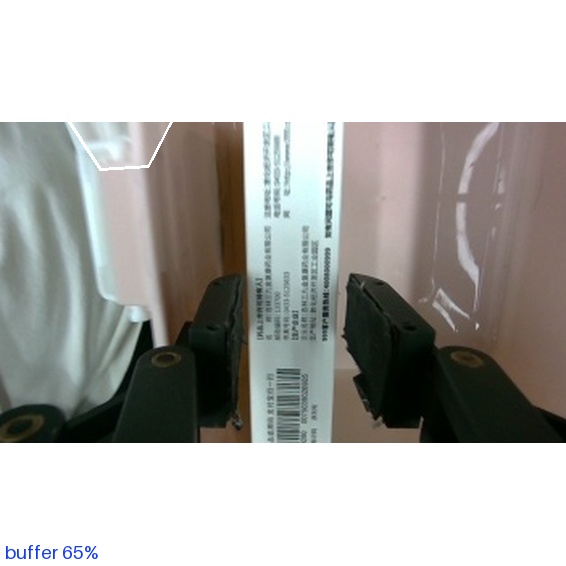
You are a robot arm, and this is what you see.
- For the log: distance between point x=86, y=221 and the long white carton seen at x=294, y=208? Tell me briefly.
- About 17 centimetres apart.
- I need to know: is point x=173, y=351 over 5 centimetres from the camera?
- Yes.
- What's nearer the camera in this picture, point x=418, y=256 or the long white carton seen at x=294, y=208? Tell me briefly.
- The long white carton seen at x=294, y=208 is closer to the camera.
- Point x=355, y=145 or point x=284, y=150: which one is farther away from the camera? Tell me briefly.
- Farther: point x=355, y=145
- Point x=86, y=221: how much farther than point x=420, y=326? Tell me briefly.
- Close to 14 centimetres.
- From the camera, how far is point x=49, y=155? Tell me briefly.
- Approximately 19 centimetres.
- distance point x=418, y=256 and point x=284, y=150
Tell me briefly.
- Somewhere around 13 centimetres.
